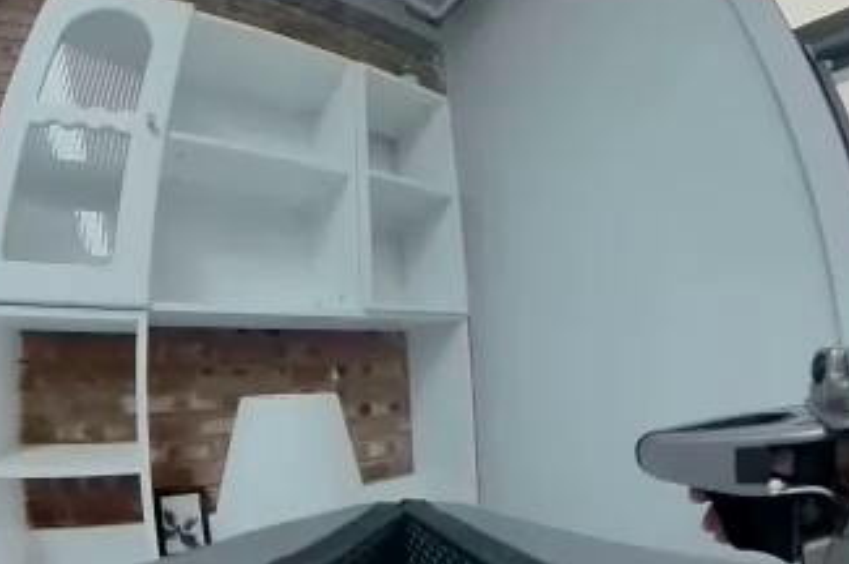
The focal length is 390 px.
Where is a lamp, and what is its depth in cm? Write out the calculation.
Position in the image: (288, 455)
Endpoints: (226, 470), (348, 437)
Apparent span = sqrt((348 - 226)^2 + (470 - 437)^2) = 126 px
Physical span: about 17.3 cm
Depth = focal length * physical span / apparent span = 390 * 17.3 / 126 = 53.5 cm
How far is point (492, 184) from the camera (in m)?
1.316
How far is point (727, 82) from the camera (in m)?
0.688
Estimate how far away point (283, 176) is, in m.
0.823
